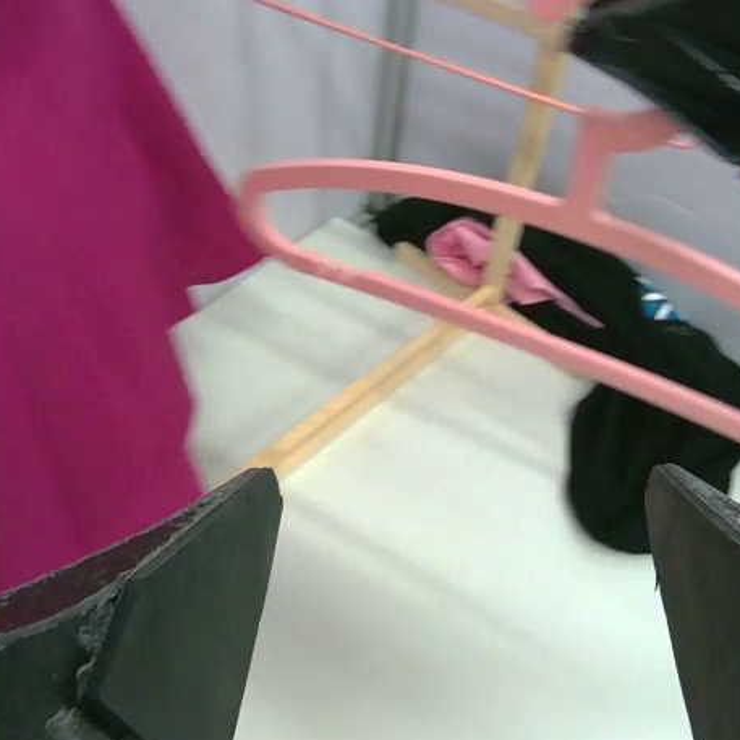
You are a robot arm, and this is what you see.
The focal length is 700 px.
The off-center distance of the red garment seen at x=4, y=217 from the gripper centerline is 0.174 meters left.
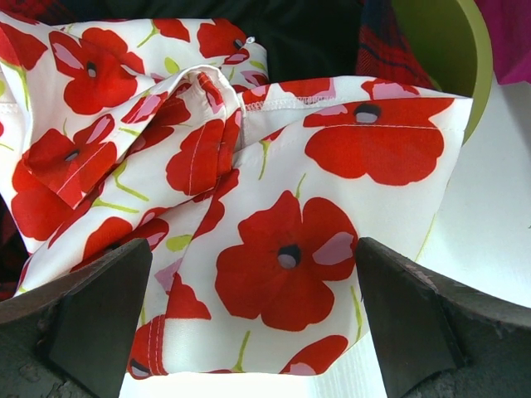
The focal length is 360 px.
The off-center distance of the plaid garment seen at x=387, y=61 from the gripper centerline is 0.067 meters right.
